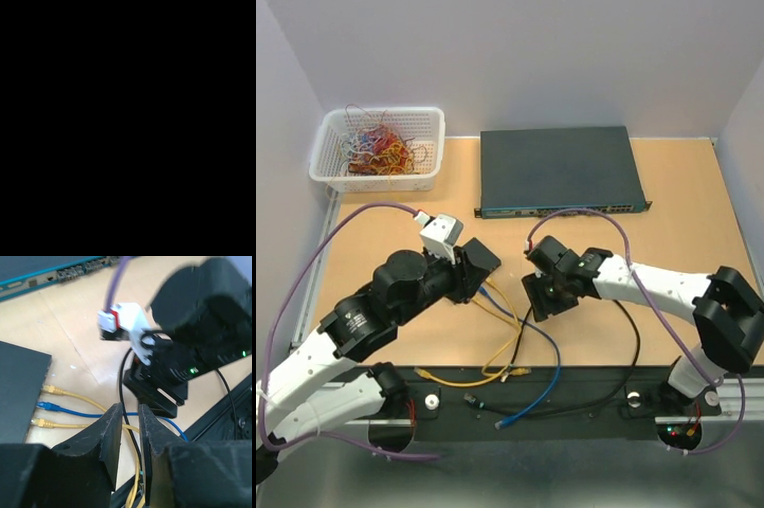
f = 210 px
For my depth test, please say which of the spot at pixel (57, 309) and the small flat black rectangular box at (5, 389) is the farther object. Answer in a sentence.

Between the small flat black rectangular box at (5, 389) and the spot at pixel (57, 309), the one that lies farther from the camera is the spot at pixel (57, 309).

For my depth test, please say which of the spot at pixel (69, 376) and the spot at pixel (201, 384) is the farther object. Answer in a sentence.

Between the spot at pixel (201, 384) and the spot at pixel (69, 376), the one that lies farther from the camera is the spot at pixel (201, 384).

For my depth test, please say which of the spot at pixel (245, 323) and the spot at pixel (97, 344) is the farther object. Answer in a sentence.

Between the spot at pixel (97, 344) and the spot at pixel (245, 323), the one that lies farther from the camera is the spot at pixel (97, 344).

For this image, determine the depth of the spot at pixel (30, 367). Answer in a sentence.

The distance from the camera to the spot at pixel (30, 367) is 13.7in.

What's the distance to the spot at pixel (75, 411) from the camera position? Answer in a sentence.

The spot at pixel (75, 411) sits 14.6in from the camera.

how far apart the small flat black rectangular box at (5, 389) and the spot at pixel (245, 323)
Answer in a sentence.

The segment joining the small flat black rectangular box at (5, 389) and the spot at pixel (245, 323) has a length of 13.2in.

how far away is the spot at pixel (30, 367) from the spot at pixel (201, 384)
Answer in a sentence.

The straight-line distance between the spot at pixel (201, 384) and the spot at pixel (30, 367) is 14.2in.

